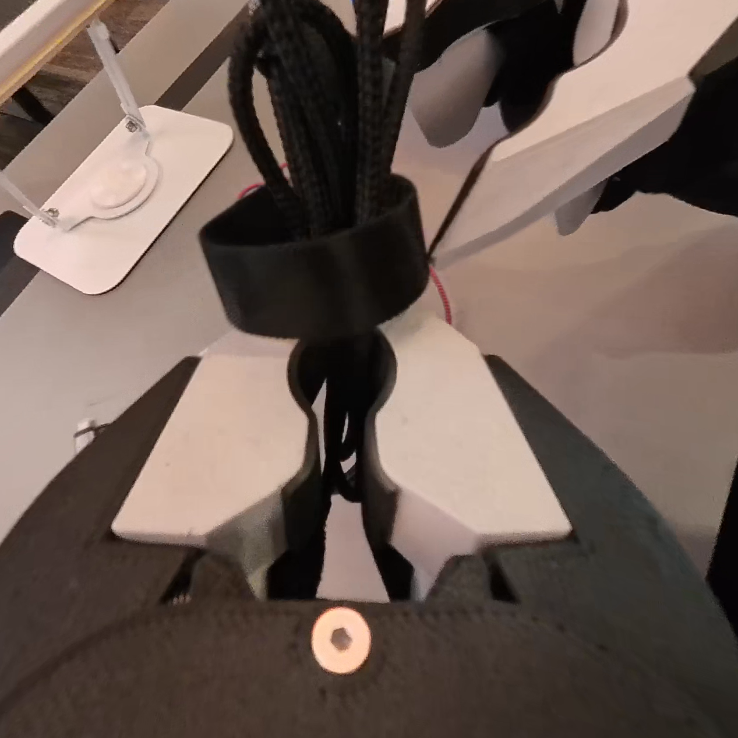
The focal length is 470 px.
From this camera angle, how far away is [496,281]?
348 mm

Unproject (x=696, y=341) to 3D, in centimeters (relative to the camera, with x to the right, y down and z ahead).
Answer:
(20.5, -2.3, 30.7)

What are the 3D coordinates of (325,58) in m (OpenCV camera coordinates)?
(-0.007, -0.052, 0.071)

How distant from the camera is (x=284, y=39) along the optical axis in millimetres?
64

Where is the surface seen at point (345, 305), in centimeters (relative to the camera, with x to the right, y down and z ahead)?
(-0.5, -1.3, 8.6)

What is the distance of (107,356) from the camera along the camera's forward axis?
1.289ft

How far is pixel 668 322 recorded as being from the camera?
0.31 m

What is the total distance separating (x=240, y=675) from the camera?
0.165 ft

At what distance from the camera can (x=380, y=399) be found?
0.10 m

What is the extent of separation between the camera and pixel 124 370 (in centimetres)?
38.4

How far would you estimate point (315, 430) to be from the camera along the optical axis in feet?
0.26

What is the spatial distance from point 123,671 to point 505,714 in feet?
0.12

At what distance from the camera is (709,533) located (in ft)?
0.89
